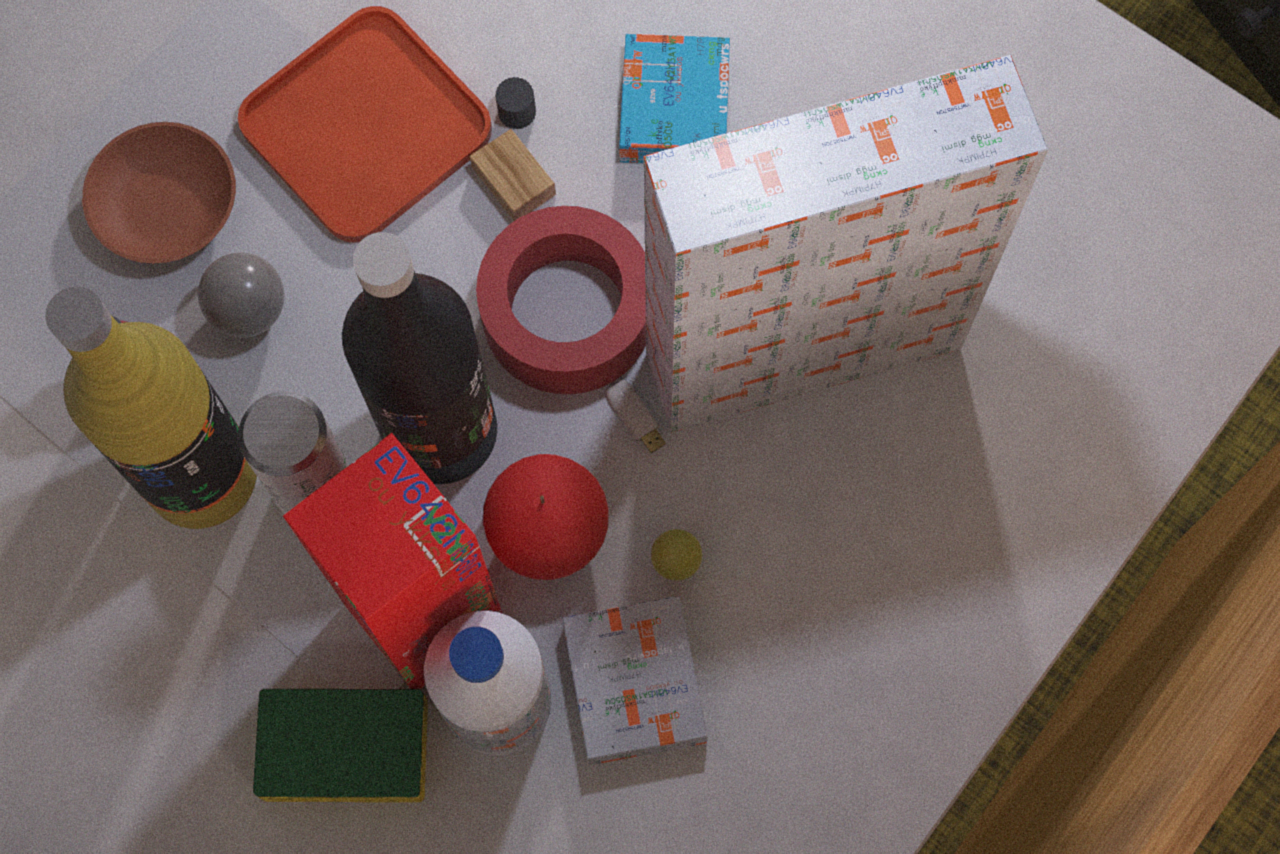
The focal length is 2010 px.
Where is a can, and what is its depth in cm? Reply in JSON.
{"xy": [289, 447], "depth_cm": 119.3}
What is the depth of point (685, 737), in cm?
124.6
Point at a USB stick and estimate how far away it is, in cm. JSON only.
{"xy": [635, 415], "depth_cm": 133.0}
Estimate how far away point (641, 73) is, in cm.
138.3
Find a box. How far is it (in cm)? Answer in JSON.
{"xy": [394, 554], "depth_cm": 107.6}
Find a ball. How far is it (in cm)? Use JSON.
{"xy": [241, 295], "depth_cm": 130.7}
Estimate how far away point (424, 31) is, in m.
1.424
